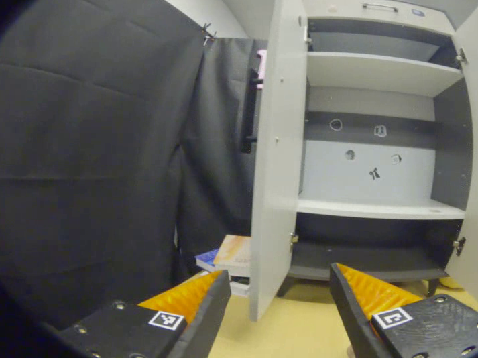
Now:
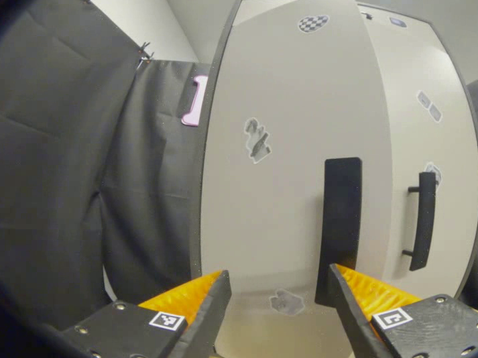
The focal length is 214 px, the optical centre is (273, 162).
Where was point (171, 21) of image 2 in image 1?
[214, 3]
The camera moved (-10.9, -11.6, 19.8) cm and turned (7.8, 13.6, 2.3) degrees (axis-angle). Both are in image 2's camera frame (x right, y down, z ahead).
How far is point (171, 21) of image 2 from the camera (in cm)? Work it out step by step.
Same point in image 1: (214, 3)
Lens distortion: too large to triangulate
Depth by eye ≈ 136.6 cm
